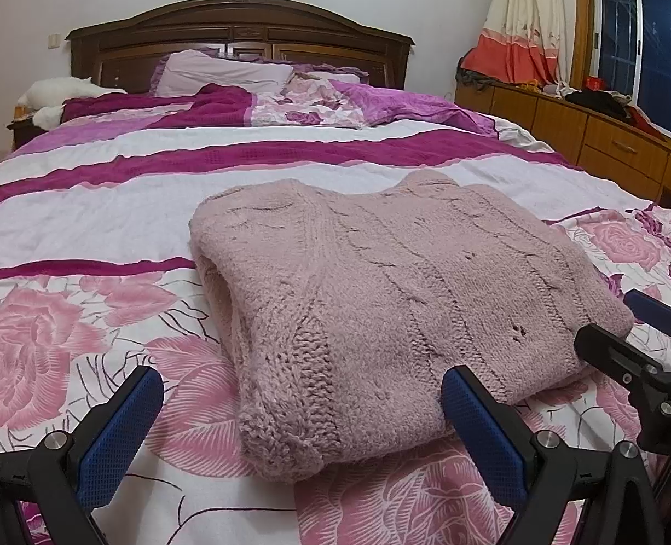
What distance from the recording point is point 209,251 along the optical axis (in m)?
0.150

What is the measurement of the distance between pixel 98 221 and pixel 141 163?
0.227 meters

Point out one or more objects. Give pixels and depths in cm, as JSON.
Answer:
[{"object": "bed", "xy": [29, 232], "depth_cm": 20.4}]

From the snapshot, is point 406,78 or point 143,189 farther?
point 406,78

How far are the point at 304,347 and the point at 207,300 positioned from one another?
3.97 inches

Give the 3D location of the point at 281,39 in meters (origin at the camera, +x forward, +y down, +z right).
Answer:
(1.583, -1.347, -0.280)

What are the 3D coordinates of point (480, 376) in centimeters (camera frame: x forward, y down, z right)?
(12.2, 4.2, 5.9)

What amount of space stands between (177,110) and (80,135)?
1.427 ft

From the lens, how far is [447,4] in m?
1.746

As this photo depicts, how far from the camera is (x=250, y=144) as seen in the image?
50.2 centimetres

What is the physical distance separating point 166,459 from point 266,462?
0.147ft

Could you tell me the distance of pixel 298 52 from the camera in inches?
64.62

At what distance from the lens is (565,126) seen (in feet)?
4.591

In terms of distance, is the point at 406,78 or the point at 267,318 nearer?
the point at 267,318

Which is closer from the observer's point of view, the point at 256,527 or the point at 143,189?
the point at 256,527

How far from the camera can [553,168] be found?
1.751ft

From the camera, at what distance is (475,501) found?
0.095 m

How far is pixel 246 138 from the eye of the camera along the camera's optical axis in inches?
22.72
